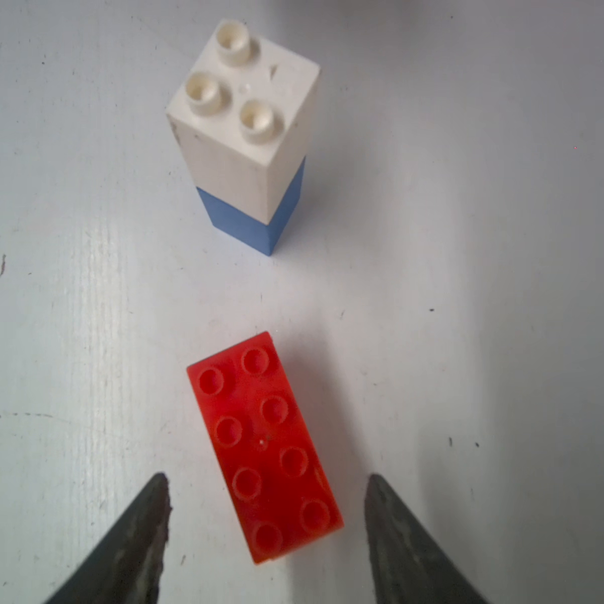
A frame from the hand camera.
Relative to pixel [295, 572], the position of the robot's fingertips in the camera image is higher.
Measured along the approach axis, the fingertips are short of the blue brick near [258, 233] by 7 centimeters.
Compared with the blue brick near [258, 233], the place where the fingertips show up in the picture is lower.
